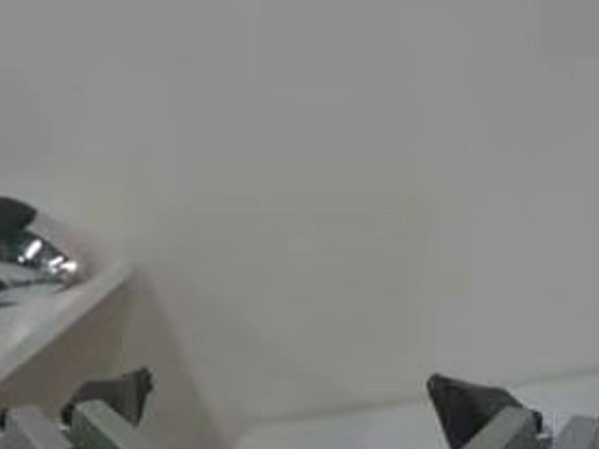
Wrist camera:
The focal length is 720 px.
camera to the spot at column 168, row 134 distance pls
=> Around 715 mm
The spot at column 595, row 343 is how far from the spot at column 489, row 195?
=> Around 175 mm
How far is the spot at column 229, row 437 located from the spot at column 62, row 306?
=> Around 255 mm
Give me the range from the camera to the spot at column 79, row 68.
=> Around 714 mm
Which has more distance from the camera: the spot at column 229, row 437 or the spot at column 410, row 66?
=> The spot at column 229, row 437
What's the range from the camera to the spot at column 489, row 195?
=> Around 682 mm
what depth is the spot at column 595, row 343 at
=> Around 695 mm
